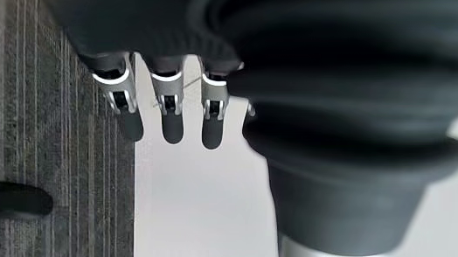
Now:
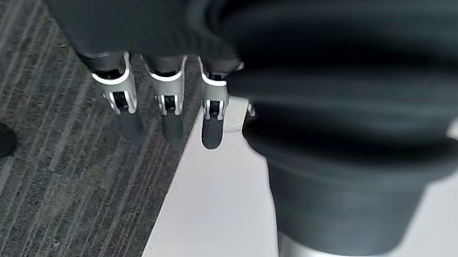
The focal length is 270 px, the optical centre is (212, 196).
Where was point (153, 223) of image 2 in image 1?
[132, 221]
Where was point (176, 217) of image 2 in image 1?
[150, 206]
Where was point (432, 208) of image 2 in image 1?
hidden
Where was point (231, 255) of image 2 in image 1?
[209, 220]
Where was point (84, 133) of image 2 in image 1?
[18, 156]
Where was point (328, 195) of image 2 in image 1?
on the gripper
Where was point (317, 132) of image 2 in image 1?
on the gripper
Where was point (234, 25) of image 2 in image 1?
on the gripper
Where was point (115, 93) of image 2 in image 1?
on the gripper
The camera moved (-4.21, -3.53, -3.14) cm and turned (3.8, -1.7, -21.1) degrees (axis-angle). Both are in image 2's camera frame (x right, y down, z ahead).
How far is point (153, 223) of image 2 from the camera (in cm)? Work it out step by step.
In image 1: (132, 221)
Lens distortion: small
Corrected for the turn = (132, 221) rotated by (-3.8, 1.7, 21.1) degrees = (133, 209)
Parallax in x = 133 - 153 = -20 px
Pixels from centre = 133 - 212 = -79 px
Depth = (focal length · move right - pixels from centre · move ahead) / parallax = (270 · (-4.21) - (-79) · (-3.14)) / (-20) = (-1136.7 - 248.06) / (-20) = -1384.76 / (-20) = 69.2 cm
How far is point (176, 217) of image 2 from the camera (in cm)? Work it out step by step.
In image 1: (150, 206)
Lens distortion: small
Corrected for the turn = (150, 206) rotated by (-3.8, 1.7, 21.1) degrees = (155, 202)
Parallax in x = 155 - 176 = -21 px
Pixels from centre = 155 - 212 = -57 px
Depth = (focal length · move right - pixels from centre · move ahead) / parallax = (270 · (-4.21) - (-57) · (-3.14)) / (-21) = (-1136.7 - 178.98) / (-21) = -1315.68 / (-21) = 62.7 cm
